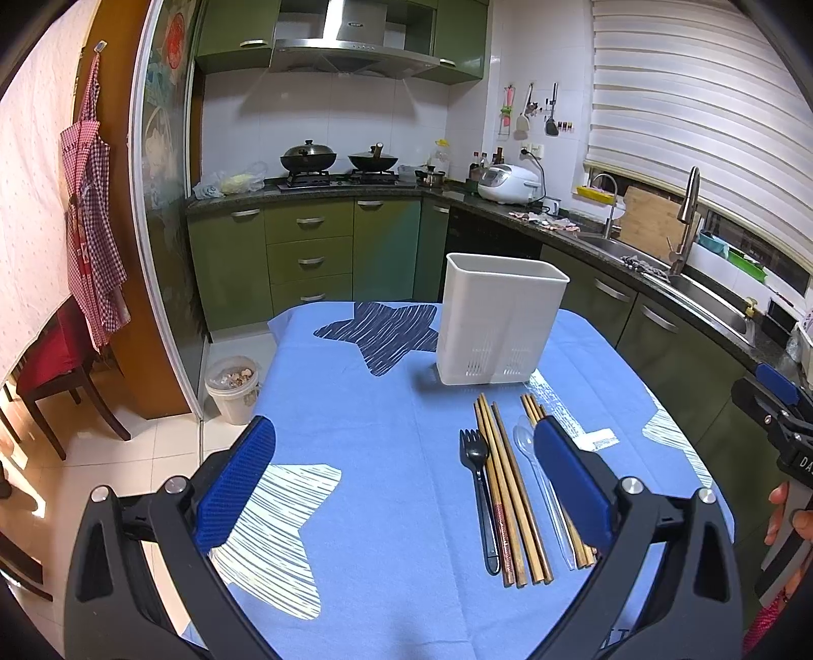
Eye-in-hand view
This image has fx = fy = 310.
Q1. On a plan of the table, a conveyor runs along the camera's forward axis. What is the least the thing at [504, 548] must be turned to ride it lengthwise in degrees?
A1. 2°.

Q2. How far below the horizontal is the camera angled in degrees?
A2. 32°.

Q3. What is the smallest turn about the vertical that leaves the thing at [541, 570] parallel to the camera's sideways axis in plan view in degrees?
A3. 86°.

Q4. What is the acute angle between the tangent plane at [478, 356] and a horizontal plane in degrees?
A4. 89°.

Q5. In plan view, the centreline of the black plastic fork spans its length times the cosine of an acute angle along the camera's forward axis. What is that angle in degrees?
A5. 1°.

